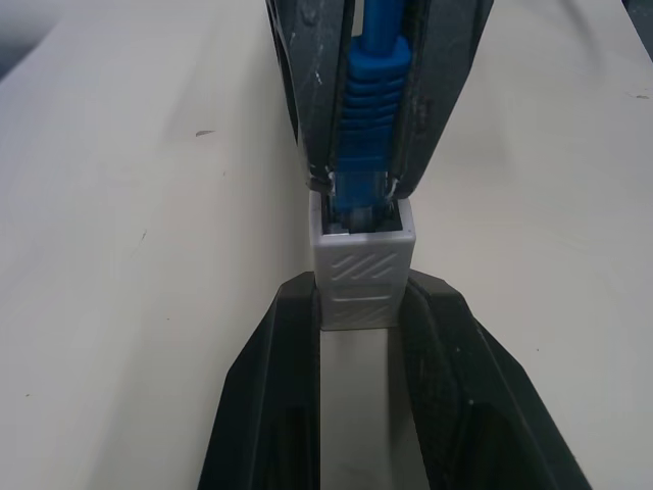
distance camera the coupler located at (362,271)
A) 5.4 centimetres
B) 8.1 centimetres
B
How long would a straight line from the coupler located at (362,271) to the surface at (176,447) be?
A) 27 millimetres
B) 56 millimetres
B
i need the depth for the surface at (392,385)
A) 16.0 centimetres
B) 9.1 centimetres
B
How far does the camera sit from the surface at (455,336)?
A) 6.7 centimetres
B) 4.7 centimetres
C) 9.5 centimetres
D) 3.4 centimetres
A
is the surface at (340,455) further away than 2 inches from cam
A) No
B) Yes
B
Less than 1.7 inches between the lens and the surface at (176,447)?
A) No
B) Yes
A
